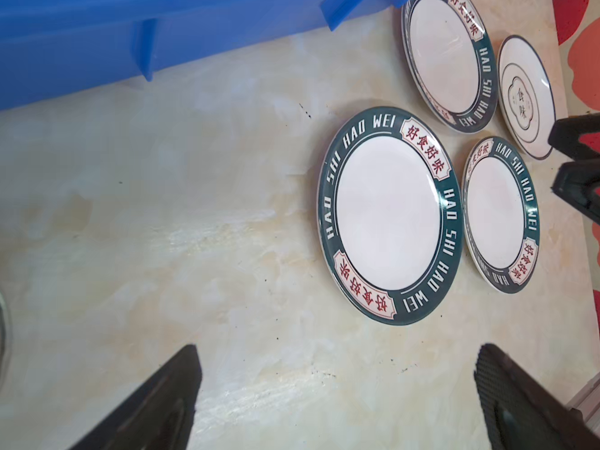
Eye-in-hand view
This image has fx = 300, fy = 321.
Operator: Sideways move to line up with the lettered plate located at (387,197), please. Reply in plain English.
Robot: The TCP must translate sideways to align with the lettered plate located at (387,197), by 4.8 cm right.
Operator: Sideways move to line up with the blue plastic bin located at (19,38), please. Reply in plain English.
Robot: The TCP must translate sideways to align with the blue plastic bin, by 9.5 cm left.
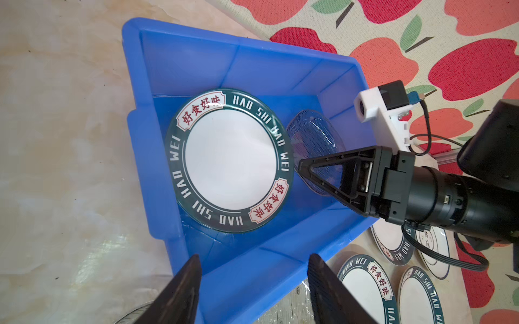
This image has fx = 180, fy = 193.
Operator: Sideways move to line up with the blue plastic bin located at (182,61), please. Reply in plain English.
Robot: The TCP must translate sideways to align with the blue plastic bin, by 7.5 cm left.
Operator: Sideways move to line up with the lettered plate located at (228,142), please. Reply in plain English.
Robot: The TCP must translate sideways to align with the lettered plate located at (228,142), by 3.6 cm left.
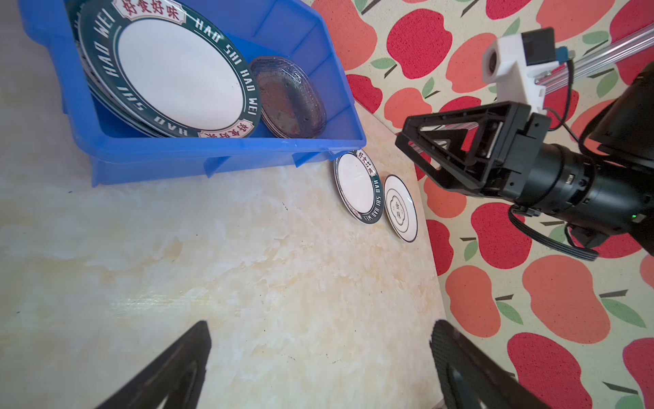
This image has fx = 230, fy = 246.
Operator: Sideways move to line up with the blue plastic bin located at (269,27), please. Reply in plain English.
Robot: The TCP must translate sideways to align with the blue plastic bin, by 8.4 cm left.
Operator: Sideways move to line up with the lettered plate located at (166,64), please. Reply in plain English.
Robot: The TCP must translate sideways to align with the lettered plate located at (166,64), by 17.9 cm left.
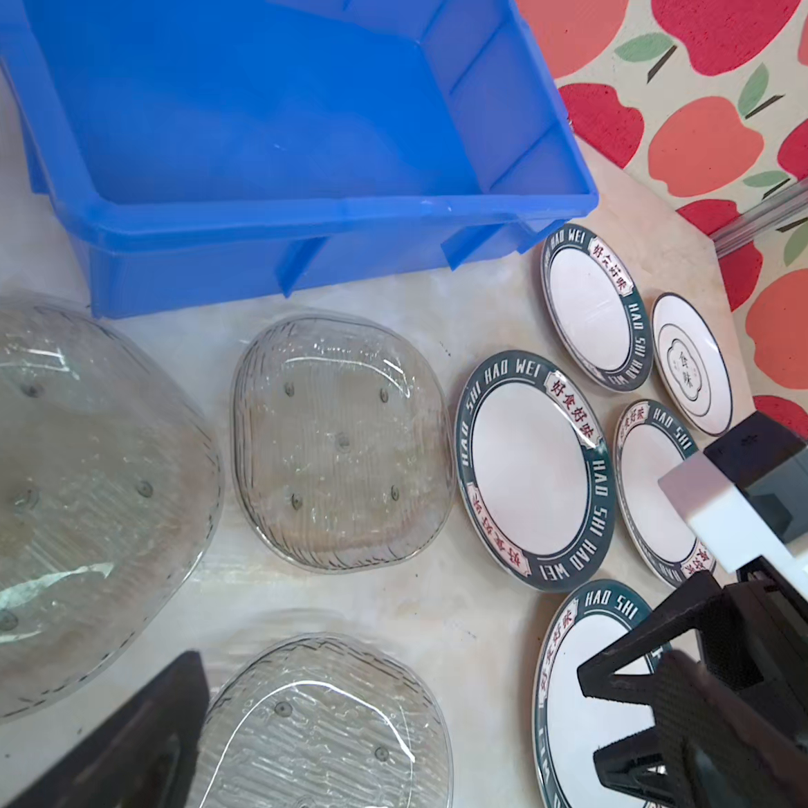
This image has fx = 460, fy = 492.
Operator: Sideways move to line up with the lettered plate located at (532,447), please. Reply in plain English.
Robot: The TCP must translate sideways to align with the lettered plate located at (532,447), by 8.8 cm right.
Operator: Sideways move to line up with the blue plastic bin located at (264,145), please. Reply in plain English.
Robot: The TCP must translate sideways to align with the blue plastic bin, by 10.8 cm left.
